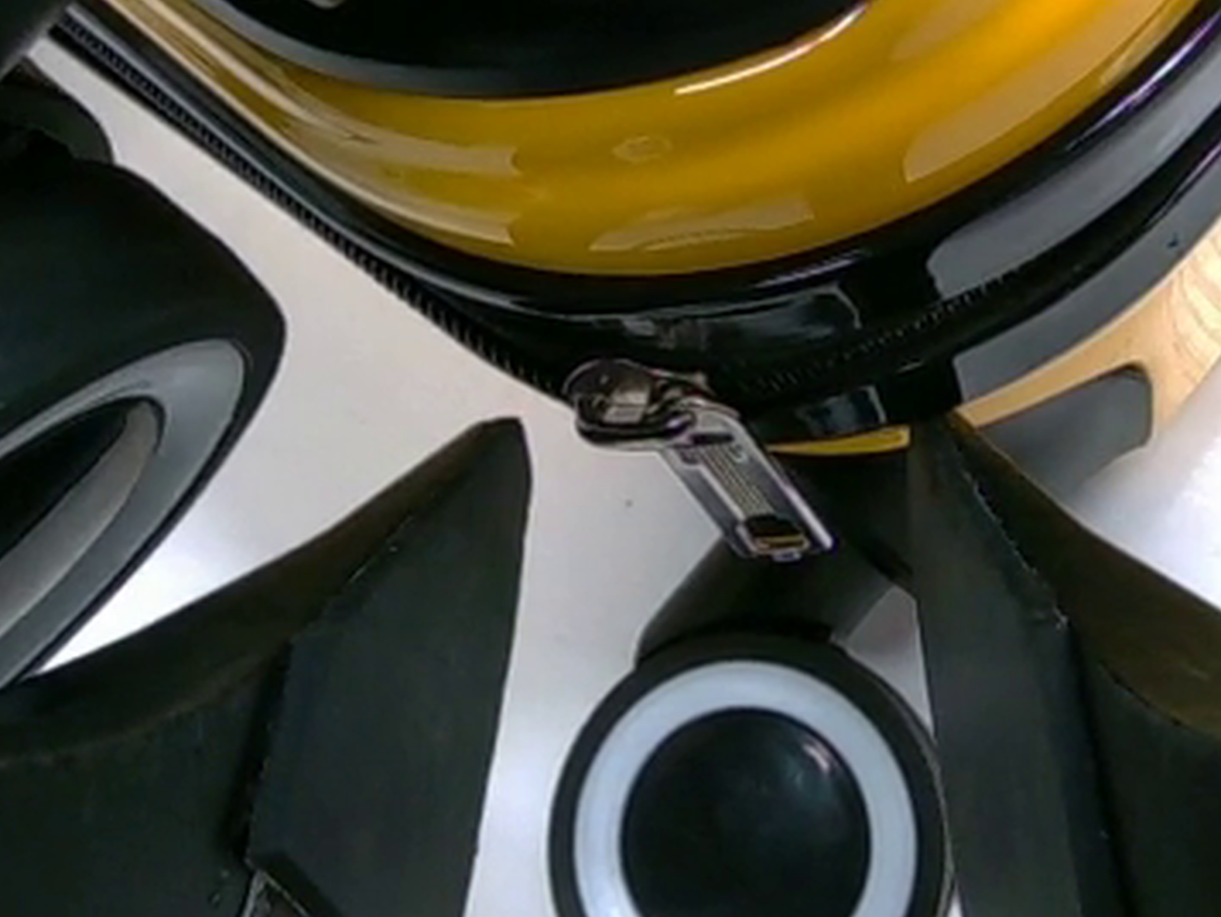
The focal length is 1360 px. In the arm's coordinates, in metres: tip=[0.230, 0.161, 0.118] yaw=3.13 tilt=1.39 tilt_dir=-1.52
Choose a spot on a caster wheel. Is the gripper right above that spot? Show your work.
Caster wheel: at (750, 874)
Spot straight below the gripper: (715, 444)
Offset right in the image ~ -0.014 m (as if seen from straight overhead; perspective puts the point's pixel right of the landing spot)
Offset up in the image ~ -0.039 m
Image right, in the arm's axes = (cos(yaw), sin(yaw)) = (cos(3.13), sin(3.13)) = (-1.000, 0.012)
Image up, in the arm's axes = (-sin(yaw), cos(yaw)) = (-0.012, -1.000)
Move = offset right * image right + offset up * image up = -0.014 * (-1.000, 0.012) + (-0.039) * (-0.012, -1.000) = (0.014, 0.039) m
New position = tip + move = (0.230, 0.161) + (0.014, 0.039) = (0.244, 0.200) m
Distance to move = sqrt(0.014**2 + 0.039**2) = 0.041 m
Lined up (within 0.02 m)? 0.041 >= 0.02, so no
